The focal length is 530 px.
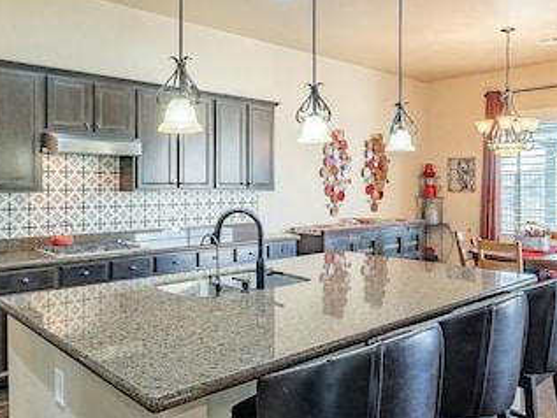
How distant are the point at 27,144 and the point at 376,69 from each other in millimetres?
4951

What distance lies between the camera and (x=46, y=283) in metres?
3.44

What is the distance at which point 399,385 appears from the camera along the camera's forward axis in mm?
1445

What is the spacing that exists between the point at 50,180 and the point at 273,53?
2921mm

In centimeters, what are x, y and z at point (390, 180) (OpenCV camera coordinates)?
(156, -42, 756)

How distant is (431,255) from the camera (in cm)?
745

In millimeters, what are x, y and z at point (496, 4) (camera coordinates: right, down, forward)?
(1856, -1765, 4619)

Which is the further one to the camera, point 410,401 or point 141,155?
point 141,155

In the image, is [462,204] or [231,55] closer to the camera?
[231,55]

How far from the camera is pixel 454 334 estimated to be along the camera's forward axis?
1.84 meters

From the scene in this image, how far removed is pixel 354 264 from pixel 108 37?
9.38 feet

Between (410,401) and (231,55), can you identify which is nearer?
(410,401)

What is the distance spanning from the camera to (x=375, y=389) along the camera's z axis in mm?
1393

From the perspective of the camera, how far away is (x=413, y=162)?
7.97m

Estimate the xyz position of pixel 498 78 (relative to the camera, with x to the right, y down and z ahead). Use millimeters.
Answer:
(2976, -1801, 7390)

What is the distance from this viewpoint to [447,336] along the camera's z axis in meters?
1.84

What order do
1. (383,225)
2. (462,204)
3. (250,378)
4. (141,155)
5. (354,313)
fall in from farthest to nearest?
1. (462,204)
2. (383,225)
3. (141,155)
4. (354,313)
5. (250,378)

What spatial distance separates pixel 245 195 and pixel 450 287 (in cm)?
321

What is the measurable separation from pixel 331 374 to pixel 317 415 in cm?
11

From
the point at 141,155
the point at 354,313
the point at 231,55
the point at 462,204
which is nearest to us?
the point at 354,313

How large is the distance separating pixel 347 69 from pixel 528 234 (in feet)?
9.70

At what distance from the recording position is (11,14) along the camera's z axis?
12.5 ft

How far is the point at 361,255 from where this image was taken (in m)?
3.68
